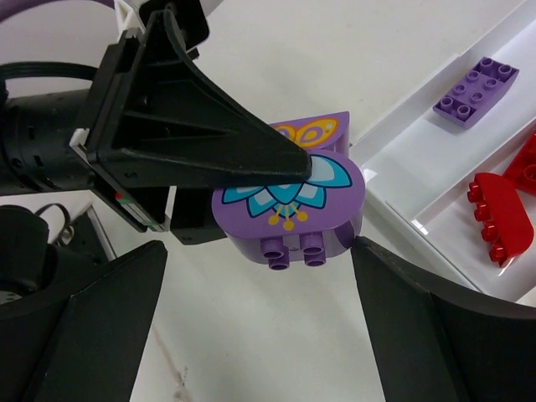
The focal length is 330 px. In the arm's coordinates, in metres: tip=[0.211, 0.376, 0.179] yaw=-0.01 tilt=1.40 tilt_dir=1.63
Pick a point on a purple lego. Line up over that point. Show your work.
Purple lego: pixel (470, 100)
Going straight down, the gripper lands at: (257, 246)
Offset right in the picture ≈ 0.136 m
Offset up in the picture ≈ 0.149 m
Picture right, in the arm's axes = (cos(yaw), sin(yaw)) = (cos(-0.01), sin(-0.01)) = (1.000, -0.010)
Picture up, in the arm's axes = (-sin(yaw), cos(yaw)) = (0.010, 1.000)
Move = offset right · picture right + offset up · picture up = 0.136 · (1.000, -0.010) + 0.149 · (0.010, 1.000) = (0.137, 0.148) m
New position = tip + move = (0.211, 0.376) + (0.137, 0.148) = (0.348, 0.524) m
Distance to move = √(0.137² + 0.148²) = 0.202 m
Lined up already (within 0.02 m)? 0.202 ≥ 0.02, so no
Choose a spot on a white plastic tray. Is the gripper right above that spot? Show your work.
White plastic tray: pixel (420, 161)
Going straight down, the gripper lands at: (257, 246)
Offset right in the picture ≈ 0.089 m
Offset up in the picture ≈ 0.116 m
Picture right, in the arm's axes = (cos(yaw), sin(yaw)) = (cos(-0.01), sin(-0.01)) = (1.000, -0.010)
Picture up, in the arm's axes = (-sin(yaw), cos(yaw)) = (0.010, 1.000)
Move = offset right · picture right + offset up · picture up = 0.089 · (1.000, -0.010) + 0.116 · (0.010, 1.000) = (0.090, 0.115) m
New position = tip + move = (0.211, 0.376) + (0.090, 0.115) = (0.301, 0.491) m
Distance to move = √(0.090² + 0.115²) = 0.146 m
Lined up (within 0.02 m)? 0.146 ≥ 0.02, so no
